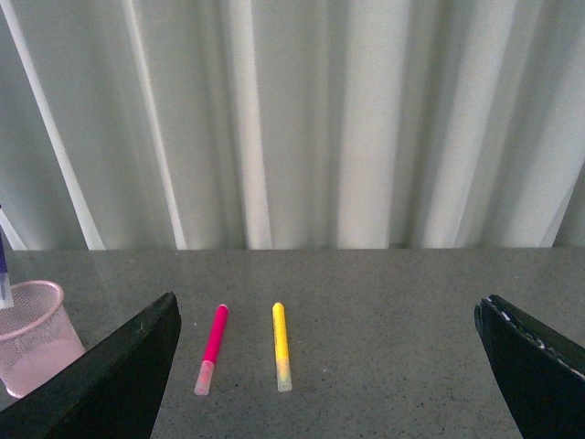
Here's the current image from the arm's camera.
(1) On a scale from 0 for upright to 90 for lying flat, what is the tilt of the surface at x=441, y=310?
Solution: 90 deg
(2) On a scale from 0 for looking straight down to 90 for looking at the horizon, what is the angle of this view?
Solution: 62 deg
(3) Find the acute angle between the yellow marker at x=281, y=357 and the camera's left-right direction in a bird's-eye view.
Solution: 85 deg
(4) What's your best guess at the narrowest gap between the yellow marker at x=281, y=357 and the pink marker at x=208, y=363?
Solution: 0.061 metres
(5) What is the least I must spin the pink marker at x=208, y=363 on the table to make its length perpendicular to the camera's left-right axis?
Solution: 3 deg
